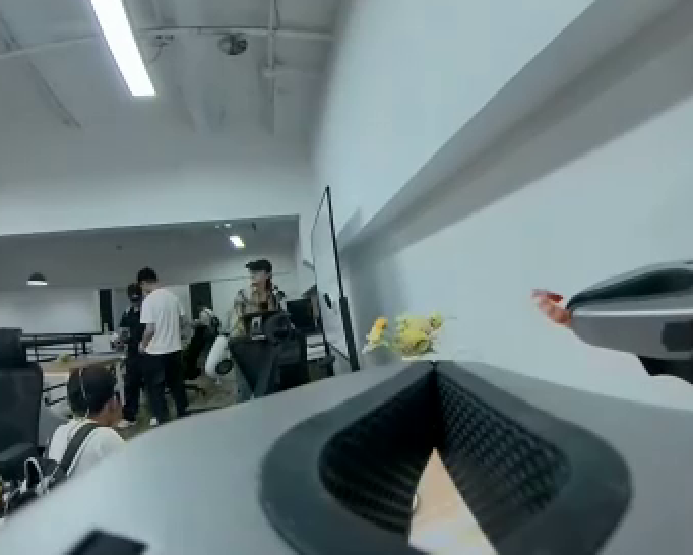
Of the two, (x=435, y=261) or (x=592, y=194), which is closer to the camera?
(x=592, y=194)

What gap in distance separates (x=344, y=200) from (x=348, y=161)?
271mm

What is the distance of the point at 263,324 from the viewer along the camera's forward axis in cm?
187.2

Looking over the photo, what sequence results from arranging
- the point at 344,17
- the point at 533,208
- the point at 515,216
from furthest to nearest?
the point at 344,17 → the point at 515,216 → the point at 533,208

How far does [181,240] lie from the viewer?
6385 millimetres

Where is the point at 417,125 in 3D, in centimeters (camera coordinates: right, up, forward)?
(20.1, 45.9, 83.2)

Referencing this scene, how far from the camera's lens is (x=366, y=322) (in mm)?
2450

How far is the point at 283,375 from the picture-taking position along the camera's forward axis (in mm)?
1968

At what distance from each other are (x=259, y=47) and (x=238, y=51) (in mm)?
449

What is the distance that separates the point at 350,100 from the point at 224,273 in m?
5.642

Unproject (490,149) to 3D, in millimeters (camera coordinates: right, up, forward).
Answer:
(399, 357, 744)

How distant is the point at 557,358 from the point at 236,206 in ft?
10.581

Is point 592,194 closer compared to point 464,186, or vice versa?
point 592,194

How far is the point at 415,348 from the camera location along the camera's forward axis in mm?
838

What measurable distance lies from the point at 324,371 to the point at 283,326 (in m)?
0.786

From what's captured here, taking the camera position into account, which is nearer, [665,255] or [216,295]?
[665,255]

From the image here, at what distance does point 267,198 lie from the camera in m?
3.292

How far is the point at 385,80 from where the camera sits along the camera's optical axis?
1030 mm

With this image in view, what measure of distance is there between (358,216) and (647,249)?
1352mm

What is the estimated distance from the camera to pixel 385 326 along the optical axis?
2.966 ft

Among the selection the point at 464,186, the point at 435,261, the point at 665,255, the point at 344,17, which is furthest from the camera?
the point at 344,17

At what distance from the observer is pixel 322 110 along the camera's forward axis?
2.406m

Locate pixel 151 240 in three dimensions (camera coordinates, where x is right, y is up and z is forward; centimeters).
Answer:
(-411.5, 60.7, 626.0)
